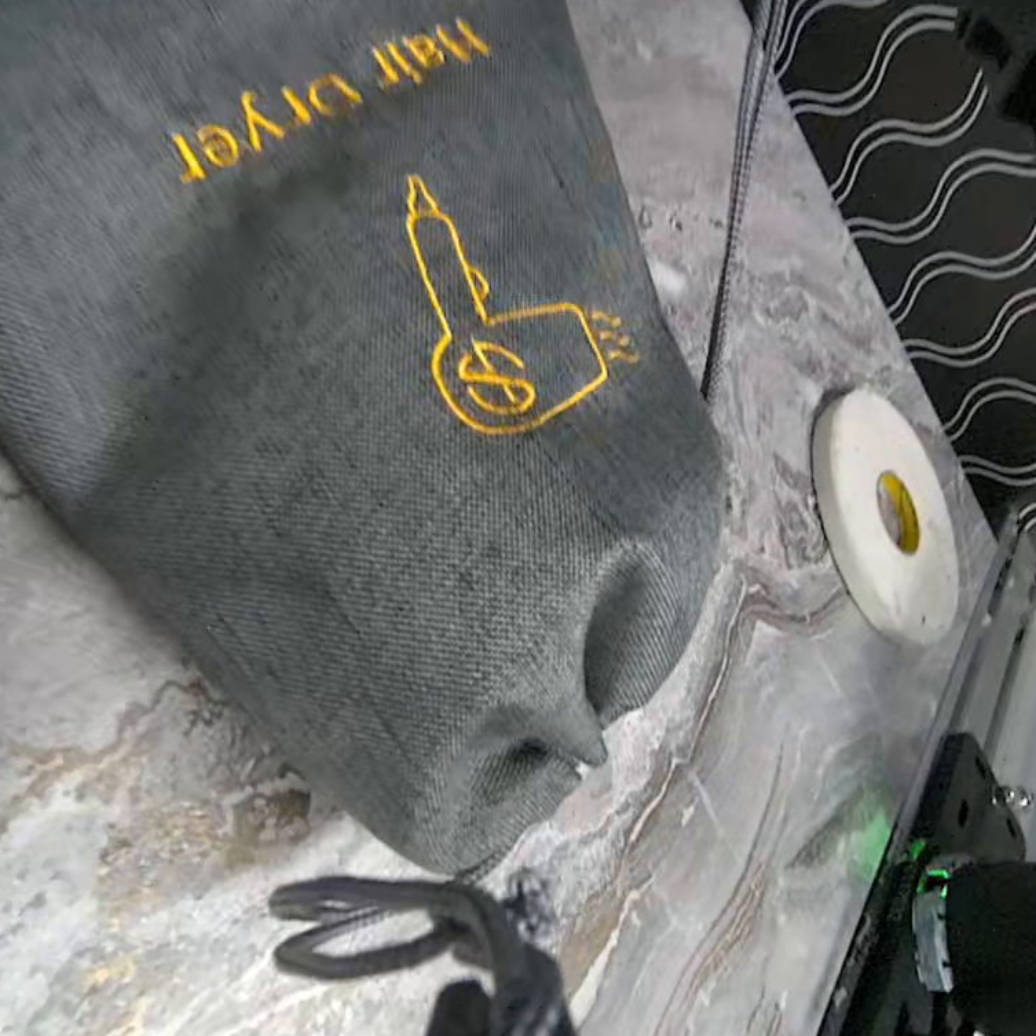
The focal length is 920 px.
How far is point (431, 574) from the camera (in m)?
0.18
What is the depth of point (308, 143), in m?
0.22
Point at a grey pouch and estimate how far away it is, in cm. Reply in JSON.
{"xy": [224, 180], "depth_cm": 21.7}
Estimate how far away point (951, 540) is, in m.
0.50
